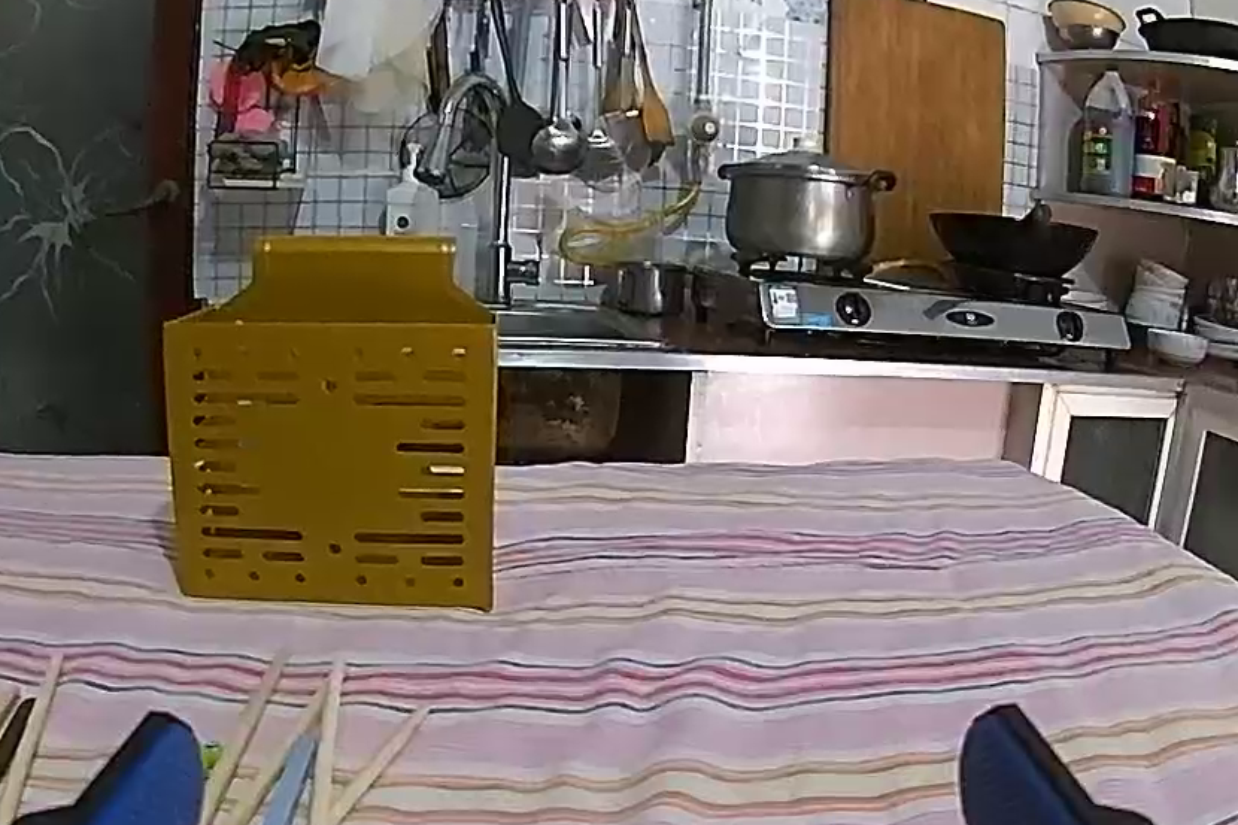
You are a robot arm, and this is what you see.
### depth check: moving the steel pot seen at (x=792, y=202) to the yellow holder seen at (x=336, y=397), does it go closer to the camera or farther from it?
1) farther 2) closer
2

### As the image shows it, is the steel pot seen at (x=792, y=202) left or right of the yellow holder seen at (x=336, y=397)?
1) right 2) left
1

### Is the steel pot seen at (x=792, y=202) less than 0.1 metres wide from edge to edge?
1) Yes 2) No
2

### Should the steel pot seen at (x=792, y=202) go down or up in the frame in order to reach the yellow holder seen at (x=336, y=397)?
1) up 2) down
2

